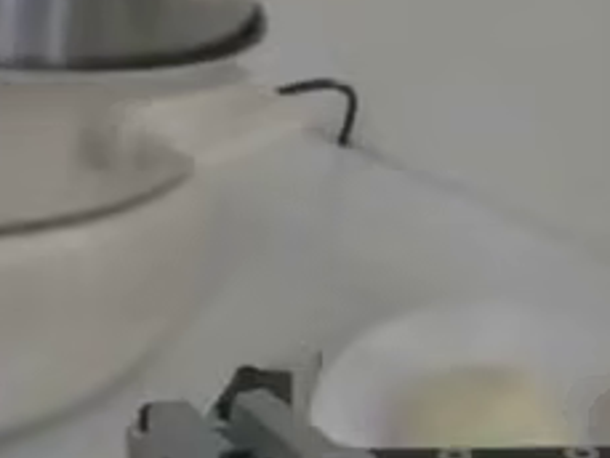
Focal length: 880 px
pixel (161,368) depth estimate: 0.39 m
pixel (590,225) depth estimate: 0.59 m
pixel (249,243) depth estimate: 0.49 m
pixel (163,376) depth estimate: 0.38 m
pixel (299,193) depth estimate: 0.56 m
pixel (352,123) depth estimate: 0.66 m
